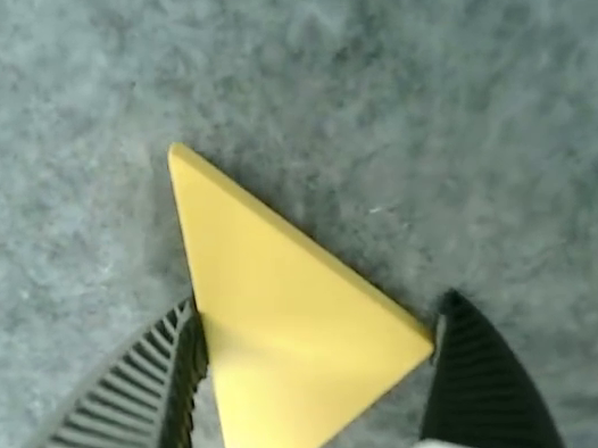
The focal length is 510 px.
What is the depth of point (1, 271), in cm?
10.6
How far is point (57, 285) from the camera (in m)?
0.108
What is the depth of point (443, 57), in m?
0.091
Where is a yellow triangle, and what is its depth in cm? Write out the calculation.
Location: (307, 343)
Opposite edges: (204, 328), (379, 292)
Apparent size = √((379 - 204)² + (328 - 292)²) = 179 px
Real size ≈ 3.8 cm
Distance = focal length × real size / apparent size = 510 × 3.8 / 179 = 10.8 cm
